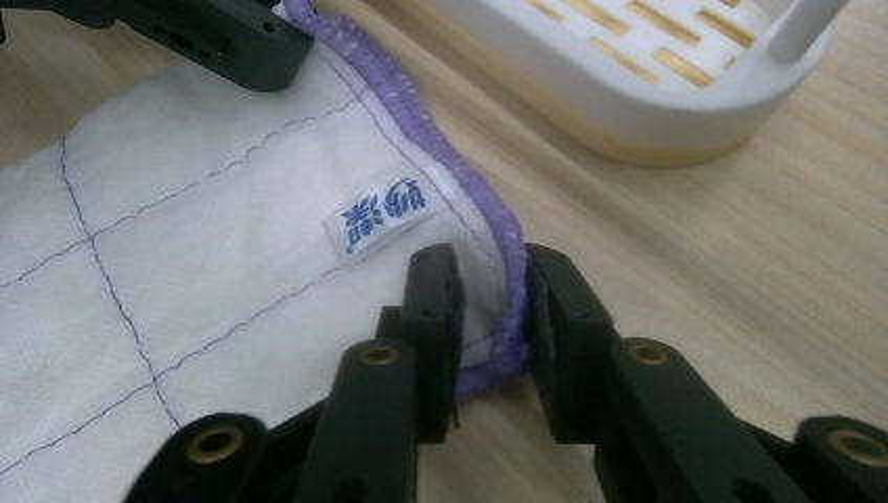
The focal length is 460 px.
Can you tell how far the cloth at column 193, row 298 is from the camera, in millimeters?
101 mm.
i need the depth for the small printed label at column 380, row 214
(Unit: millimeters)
96 mm.
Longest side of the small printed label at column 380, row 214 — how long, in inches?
1 in.
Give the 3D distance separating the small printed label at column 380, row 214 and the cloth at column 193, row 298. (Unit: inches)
2 in.
